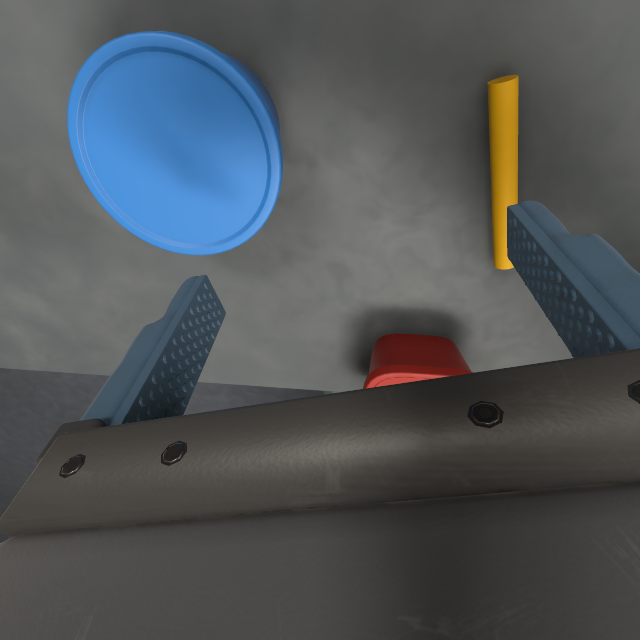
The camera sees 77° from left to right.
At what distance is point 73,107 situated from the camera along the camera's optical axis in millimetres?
185

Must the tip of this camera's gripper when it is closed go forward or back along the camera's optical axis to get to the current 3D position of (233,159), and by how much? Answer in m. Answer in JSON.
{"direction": "forward", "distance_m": 0.045}

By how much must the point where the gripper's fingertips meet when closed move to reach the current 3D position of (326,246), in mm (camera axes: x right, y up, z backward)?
(-7, 35, -149)

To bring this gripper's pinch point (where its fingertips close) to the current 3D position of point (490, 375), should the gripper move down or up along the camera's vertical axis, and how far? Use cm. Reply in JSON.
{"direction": "down", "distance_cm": 2.9}

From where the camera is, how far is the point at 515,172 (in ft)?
0.81

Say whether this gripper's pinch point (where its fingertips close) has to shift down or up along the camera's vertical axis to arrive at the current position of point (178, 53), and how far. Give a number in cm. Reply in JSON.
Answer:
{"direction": "up", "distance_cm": 9.3}

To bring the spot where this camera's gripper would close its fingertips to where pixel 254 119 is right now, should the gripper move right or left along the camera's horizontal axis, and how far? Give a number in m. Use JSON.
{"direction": "left", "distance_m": 0.042}

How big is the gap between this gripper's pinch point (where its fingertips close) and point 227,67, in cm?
10.4

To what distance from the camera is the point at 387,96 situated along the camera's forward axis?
23.8 centimetres

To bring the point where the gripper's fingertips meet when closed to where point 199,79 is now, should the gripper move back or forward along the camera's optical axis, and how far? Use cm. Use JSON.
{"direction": "forward", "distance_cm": 2.5}

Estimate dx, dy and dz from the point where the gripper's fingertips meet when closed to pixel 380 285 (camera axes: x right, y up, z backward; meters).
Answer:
(0.037, 0.007, -0.167)

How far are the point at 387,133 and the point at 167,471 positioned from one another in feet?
0.80

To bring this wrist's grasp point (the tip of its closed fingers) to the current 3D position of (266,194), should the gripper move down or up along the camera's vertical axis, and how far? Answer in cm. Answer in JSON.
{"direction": "up", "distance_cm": 4.4}

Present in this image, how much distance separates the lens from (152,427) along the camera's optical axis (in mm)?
74

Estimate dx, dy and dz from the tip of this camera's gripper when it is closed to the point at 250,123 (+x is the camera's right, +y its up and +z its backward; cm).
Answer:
(-4.4, 7.1, -3.5)

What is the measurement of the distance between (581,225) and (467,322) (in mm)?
106

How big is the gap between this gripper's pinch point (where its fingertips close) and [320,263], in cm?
16.0

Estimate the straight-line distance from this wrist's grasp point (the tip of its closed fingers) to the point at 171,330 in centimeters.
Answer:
6.8

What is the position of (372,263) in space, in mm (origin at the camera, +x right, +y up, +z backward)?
(40, 43, -306)

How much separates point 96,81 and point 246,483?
0.654ft
